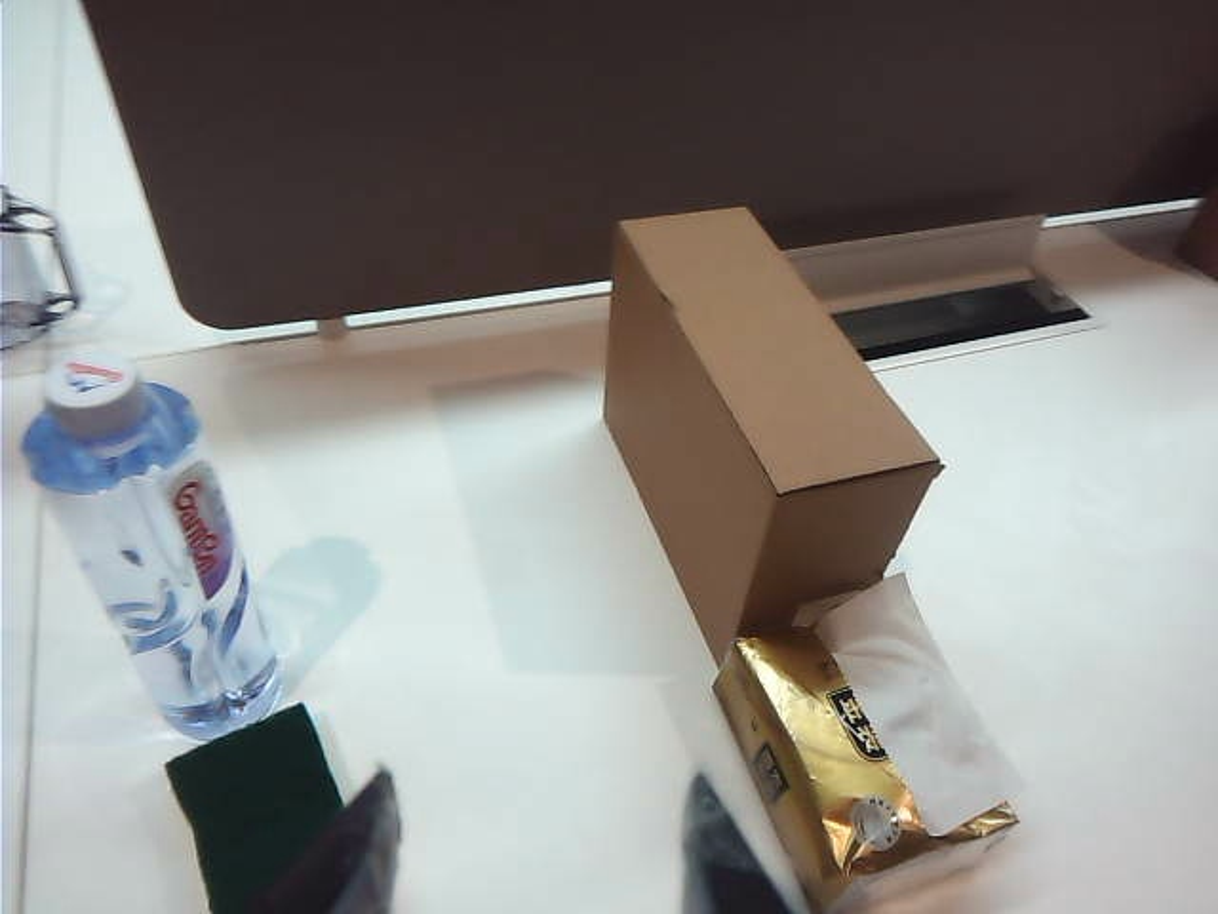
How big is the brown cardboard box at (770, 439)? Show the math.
Actual size: about 25.4 cm
Edge pixels: (666, 217), (841, 591)
Size in pixels = sqrt((841 - 666)^2 + (591 - 217)^2) = 413 px
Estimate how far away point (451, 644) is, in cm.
52.2
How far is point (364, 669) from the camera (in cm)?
50.5
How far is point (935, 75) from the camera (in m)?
0.725
